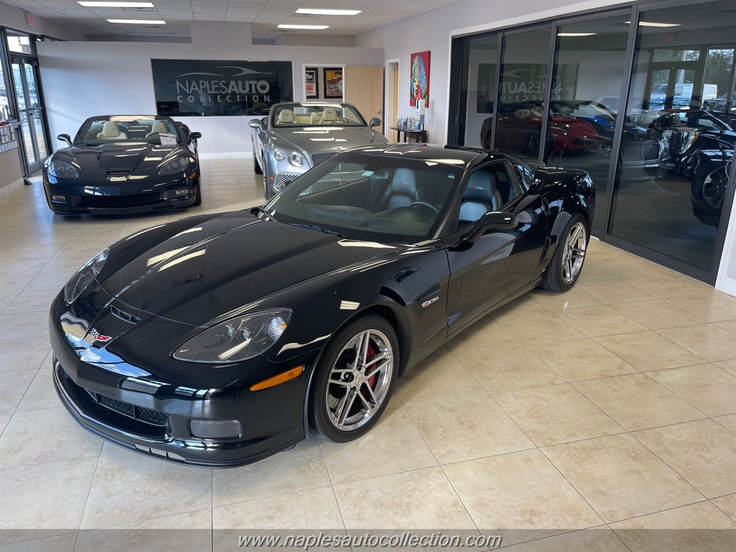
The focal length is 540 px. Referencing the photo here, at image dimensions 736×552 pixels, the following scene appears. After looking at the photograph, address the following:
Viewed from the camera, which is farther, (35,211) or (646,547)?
(35,211)

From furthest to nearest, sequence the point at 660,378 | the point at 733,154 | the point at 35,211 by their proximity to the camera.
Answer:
the point at 35,211 > the point at 733,154 > the point at 660,378

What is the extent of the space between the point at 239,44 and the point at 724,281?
11.4 m

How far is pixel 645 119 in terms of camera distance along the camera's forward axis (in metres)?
5.33

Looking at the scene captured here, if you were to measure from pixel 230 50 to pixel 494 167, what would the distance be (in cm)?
1098

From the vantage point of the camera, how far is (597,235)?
616 centimetres

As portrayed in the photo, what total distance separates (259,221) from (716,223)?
4029mm

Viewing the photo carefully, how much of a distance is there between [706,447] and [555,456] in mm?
751

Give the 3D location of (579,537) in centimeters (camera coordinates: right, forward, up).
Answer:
(78, 198, -96)

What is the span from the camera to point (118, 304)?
2.28 metres

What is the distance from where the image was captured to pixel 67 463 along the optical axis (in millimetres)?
2309

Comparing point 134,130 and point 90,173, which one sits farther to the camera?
point 134,130

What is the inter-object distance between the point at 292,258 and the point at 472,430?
119cm

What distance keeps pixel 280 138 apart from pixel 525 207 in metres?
4.54

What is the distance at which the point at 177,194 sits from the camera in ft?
21.6

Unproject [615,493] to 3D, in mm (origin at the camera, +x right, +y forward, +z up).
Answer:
(1017, 2203, -891)

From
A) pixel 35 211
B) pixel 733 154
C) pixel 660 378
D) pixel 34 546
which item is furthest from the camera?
pixel 35 211

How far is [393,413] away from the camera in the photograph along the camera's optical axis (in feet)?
8.86

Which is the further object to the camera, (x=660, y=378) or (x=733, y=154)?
(x=733, y=154)

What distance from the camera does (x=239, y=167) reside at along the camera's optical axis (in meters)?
11.1

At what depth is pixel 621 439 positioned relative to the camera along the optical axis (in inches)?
100

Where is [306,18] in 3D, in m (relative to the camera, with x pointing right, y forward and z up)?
(-1.38, 11.94, 5.73)

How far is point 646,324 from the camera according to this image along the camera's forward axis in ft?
12.6
